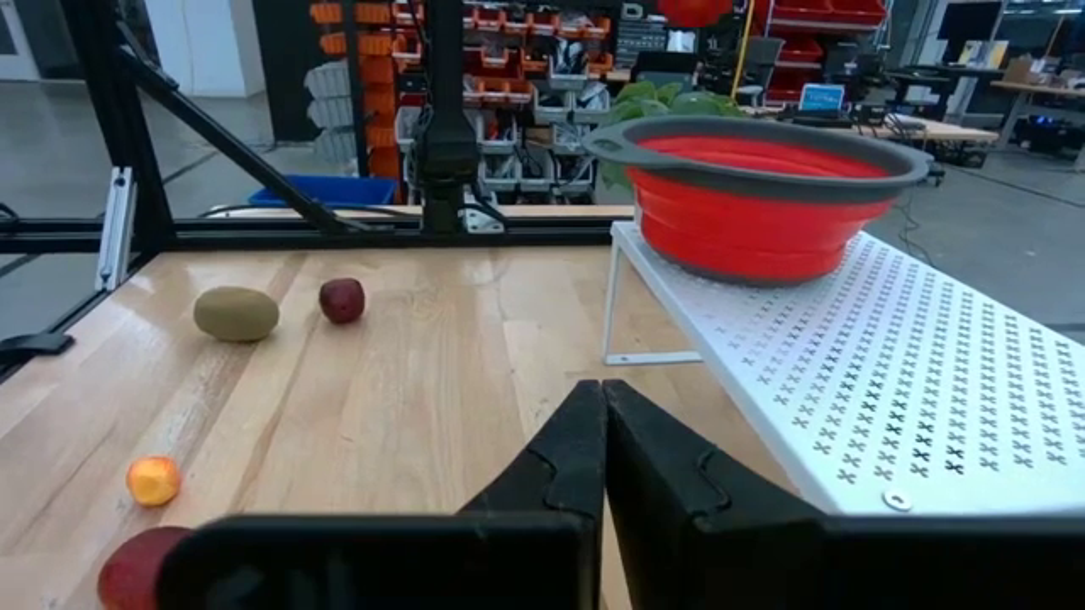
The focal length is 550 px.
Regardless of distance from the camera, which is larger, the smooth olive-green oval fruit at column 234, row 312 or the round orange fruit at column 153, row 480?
The smooth olive-green oval fruit

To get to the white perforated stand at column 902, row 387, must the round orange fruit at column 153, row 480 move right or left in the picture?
Right

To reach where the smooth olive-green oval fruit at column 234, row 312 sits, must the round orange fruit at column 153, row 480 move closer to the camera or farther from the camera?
Farther

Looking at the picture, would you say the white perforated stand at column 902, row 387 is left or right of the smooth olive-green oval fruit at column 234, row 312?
Right

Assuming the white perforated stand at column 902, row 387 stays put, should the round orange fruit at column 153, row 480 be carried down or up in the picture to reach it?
Up

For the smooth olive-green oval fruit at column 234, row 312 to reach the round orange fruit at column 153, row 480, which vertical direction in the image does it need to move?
Down

